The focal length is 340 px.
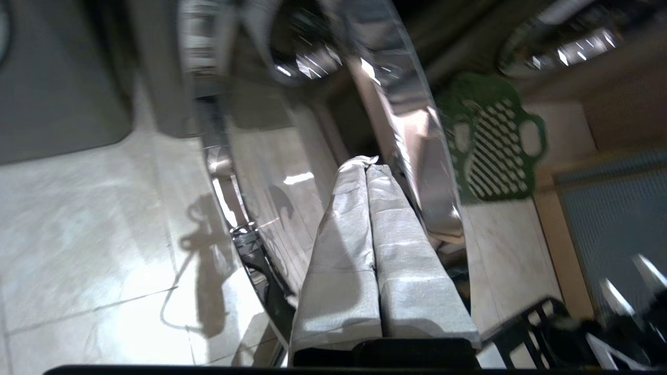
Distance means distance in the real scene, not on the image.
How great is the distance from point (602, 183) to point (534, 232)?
0.31 m

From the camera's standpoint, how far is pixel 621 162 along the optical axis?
1.17 metres

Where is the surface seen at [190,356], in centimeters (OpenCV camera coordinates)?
(-35.6, 42.0, 86.6)

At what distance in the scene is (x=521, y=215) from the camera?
141.4cm

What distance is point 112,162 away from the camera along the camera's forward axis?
902mm

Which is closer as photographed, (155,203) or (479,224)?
(155,203)

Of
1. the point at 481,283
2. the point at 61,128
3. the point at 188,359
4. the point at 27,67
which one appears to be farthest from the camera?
the point at 481,283

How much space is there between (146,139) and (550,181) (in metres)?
1.49

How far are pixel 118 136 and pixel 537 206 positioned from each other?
1.56 meters

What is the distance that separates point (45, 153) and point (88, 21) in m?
0.42

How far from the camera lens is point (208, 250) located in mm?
937

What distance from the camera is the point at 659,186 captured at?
1106 mm

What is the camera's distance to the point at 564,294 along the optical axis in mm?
1413

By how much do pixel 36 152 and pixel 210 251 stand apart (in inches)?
17.38

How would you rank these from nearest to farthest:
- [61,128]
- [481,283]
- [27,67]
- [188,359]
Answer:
[27,67] → [61,128] → [188,359] → [481,283]

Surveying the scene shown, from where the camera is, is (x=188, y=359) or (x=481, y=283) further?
(x=481, y=283)

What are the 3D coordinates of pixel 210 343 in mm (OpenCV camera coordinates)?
(-315, 396, 887)

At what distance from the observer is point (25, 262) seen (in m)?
0.79

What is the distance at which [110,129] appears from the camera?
807 mm

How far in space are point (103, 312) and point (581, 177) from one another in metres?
1.62

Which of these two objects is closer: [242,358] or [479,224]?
[242,358]

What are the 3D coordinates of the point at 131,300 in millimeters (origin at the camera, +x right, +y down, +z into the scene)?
(-496, 270, 846)

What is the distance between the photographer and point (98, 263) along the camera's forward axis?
839 mm
